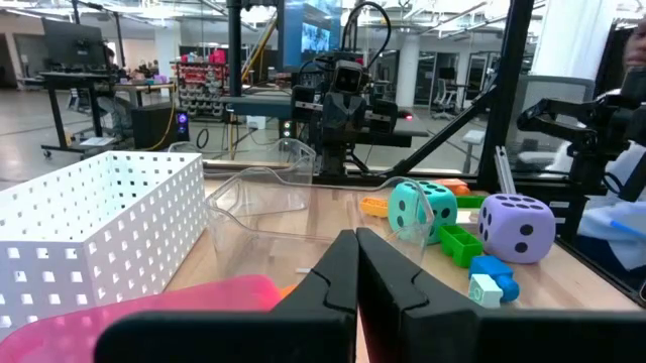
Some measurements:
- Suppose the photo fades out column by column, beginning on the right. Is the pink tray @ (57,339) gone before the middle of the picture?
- No
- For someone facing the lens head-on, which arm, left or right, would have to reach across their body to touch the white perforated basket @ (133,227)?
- Left
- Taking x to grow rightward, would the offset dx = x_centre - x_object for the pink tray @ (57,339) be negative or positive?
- Positive
